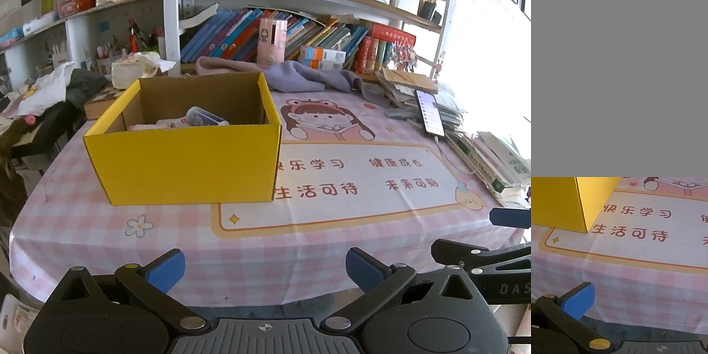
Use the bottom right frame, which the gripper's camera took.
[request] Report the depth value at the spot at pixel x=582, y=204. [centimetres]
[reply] Somewhere near 32.4 cm.
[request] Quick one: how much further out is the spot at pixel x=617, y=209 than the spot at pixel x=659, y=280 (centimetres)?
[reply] About 11.2 cm.
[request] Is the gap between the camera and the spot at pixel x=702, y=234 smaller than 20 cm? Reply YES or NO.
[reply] NO
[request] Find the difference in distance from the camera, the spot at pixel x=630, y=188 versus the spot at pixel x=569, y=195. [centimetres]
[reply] By about 15.0 cm.
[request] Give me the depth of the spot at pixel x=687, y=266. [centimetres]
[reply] 30.7 cm from the camera.
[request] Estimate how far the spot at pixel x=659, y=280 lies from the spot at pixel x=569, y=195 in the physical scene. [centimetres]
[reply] Around 19.1 cm, point to point.
